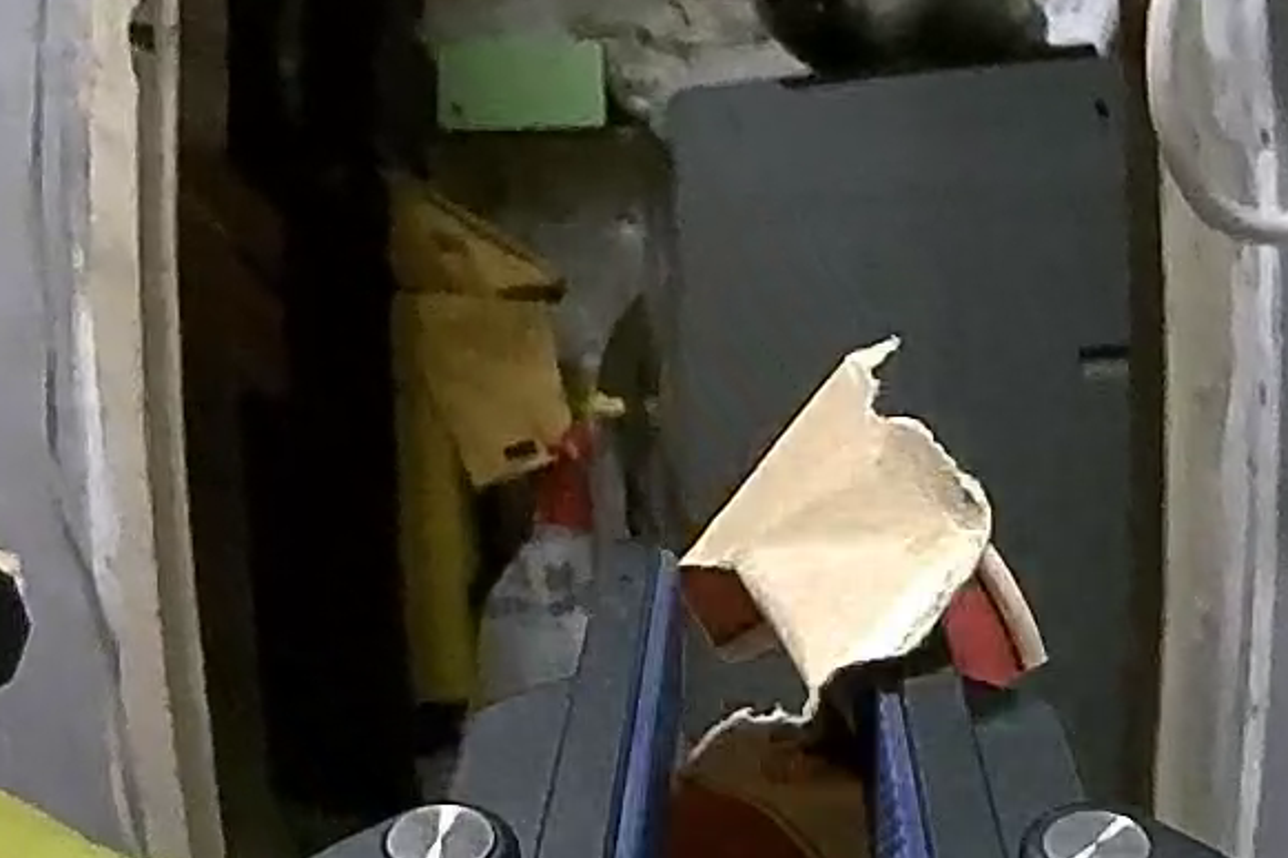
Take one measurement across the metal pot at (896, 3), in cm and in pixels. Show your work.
Actual span ~ 29.6 cm
Opposite edges: (761, 12), (1038, 1)
Span in the image = sqrt((1038 - 761)**2 + (12 - 1)**2) = 277 px
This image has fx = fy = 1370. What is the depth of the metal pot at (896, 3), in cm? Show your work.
Distance = focal length * actual span / span in the image = 1370 * 29.6 / 277 = 146.4 cm
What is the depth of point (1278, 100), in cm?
80.6
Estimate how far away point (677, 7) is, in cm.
208.9
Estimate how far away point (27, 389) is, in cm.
80.2
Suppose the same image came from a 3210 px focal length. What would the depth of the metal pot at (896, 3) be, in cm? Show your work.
Distance = focal length * actual span / span in the image = 3210 * 29.6 / 277 = 343.0 cm
